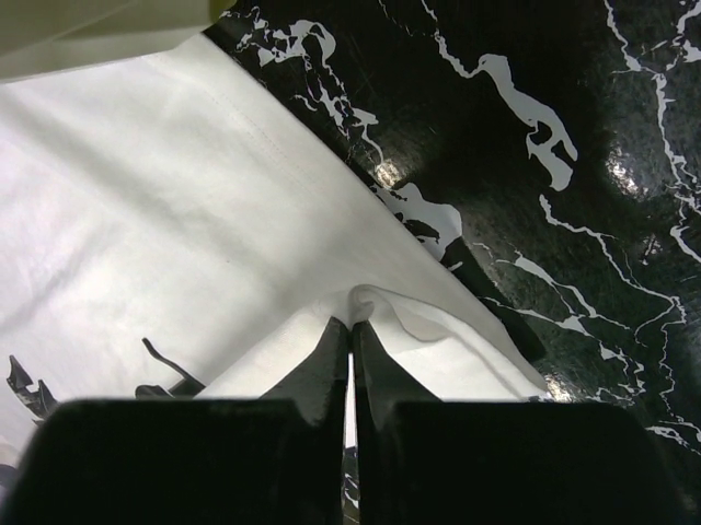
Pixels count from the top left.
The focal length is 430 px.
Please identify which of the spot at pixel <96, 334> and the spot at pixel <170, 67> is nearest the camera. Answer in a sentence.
The nearer one is the spot at pixel <170, 67>.
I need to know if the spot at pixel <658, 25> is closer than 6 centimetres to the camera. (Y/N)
N
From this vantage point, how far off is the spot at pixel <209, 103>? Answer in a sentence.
It's roughly 17.2 centimetres from the lens.
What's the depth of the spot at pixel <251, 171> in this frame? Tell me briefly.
Approximately 18.2 centimetres.
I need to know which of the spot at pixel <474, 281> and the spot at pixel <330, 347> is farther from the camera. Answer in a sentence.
The spot at pixel <474, 281> is the farther one.
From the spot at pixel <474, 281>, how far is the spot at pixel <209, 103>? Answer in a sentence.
I get 13.1 centimetres.
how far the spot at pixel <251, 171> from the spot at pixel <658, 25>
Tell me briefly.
Looks like 14.5 centimetres.
